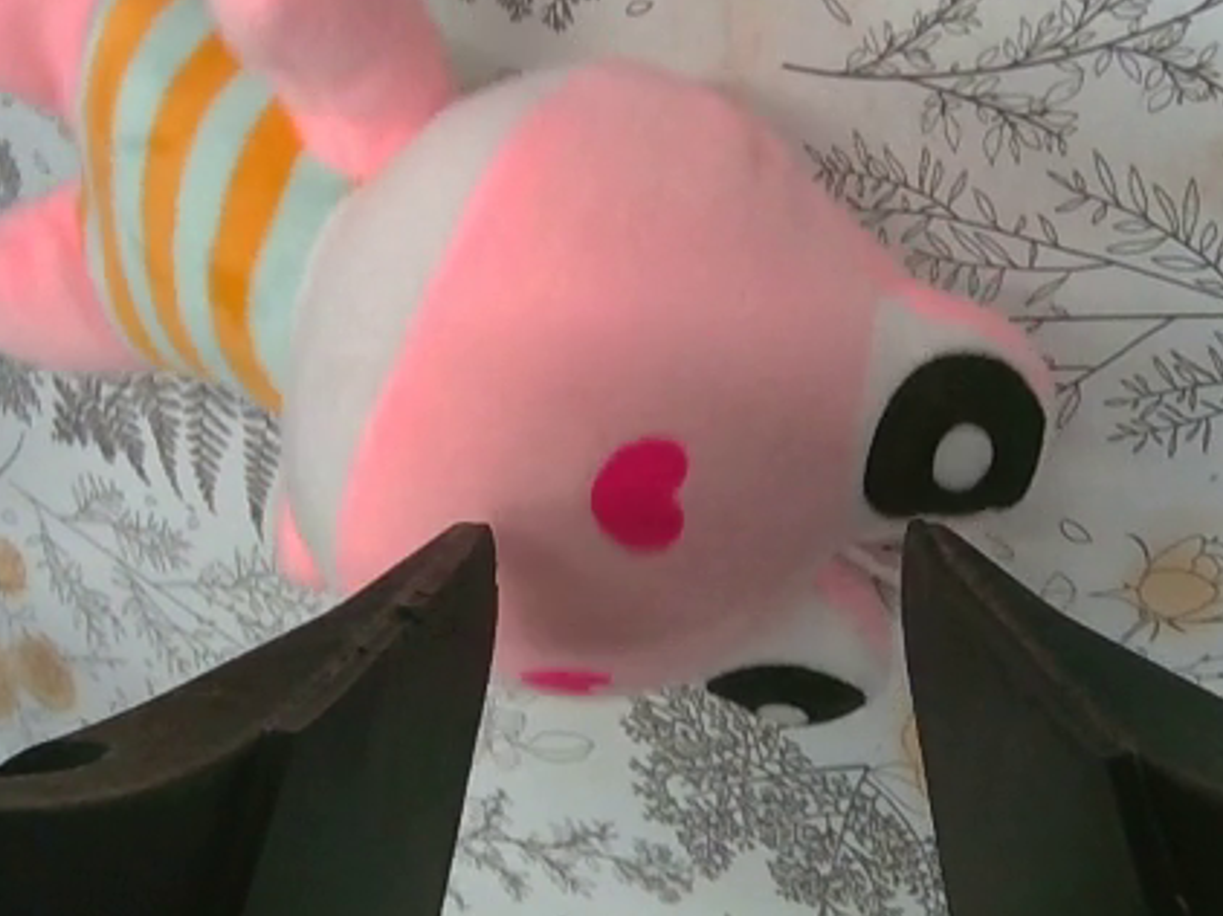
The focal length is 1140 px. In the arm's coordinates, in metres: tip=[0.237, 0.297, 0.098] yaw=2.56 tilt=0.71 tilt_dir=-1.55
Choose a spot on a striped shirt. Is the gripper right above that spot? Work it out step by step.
Striped shirt: pixel (207, 204)
Spot straight below the gripper: (741, 517)
Offset right in the image ~ -0.092 m
Offset up in the image ~ 0.040 m
Image right, in the arm's axes = (cos(yaw), sin(yaw)) = (cos(2.56), sin(2.56)) = (-0.836, 0.549)
Image up, in the arm's axes = (-sin(yaw), cos(yaw)) = (-0.549, -0.836)
Move = offset right * image right + offset up * image up = -0.092 * (-0.836, 0.549) + 0.040 * (-0.549, -0.836) = (0.055, -0.084) m
Goal = tip + move = (0.237, 0.297) + (0.055, -0.084) = (0.292, 0.213) m
Length of the move = sqrt(0.055**2 + (-0.084)**2) = 0.100 m
Lined up (within 0.02 m)? 0.100 >= 0.02, so no
